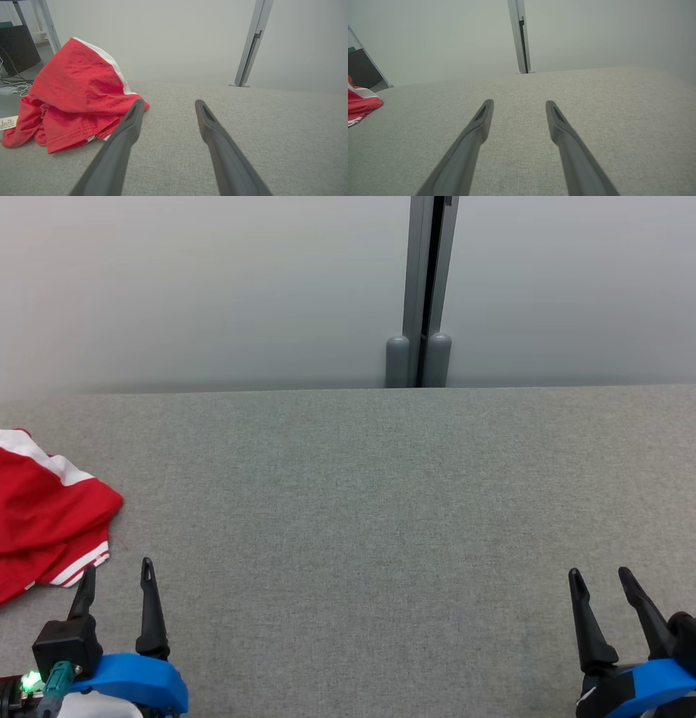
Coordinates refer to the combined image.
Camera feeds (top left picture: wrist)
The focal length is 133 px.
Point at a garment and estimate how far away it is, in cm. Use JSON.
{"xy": [73, 92], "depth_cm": 19.1}
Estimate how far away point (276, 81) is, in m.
0.663
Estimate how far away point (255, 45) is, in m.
0.590
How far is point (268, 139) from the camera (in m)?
0.222
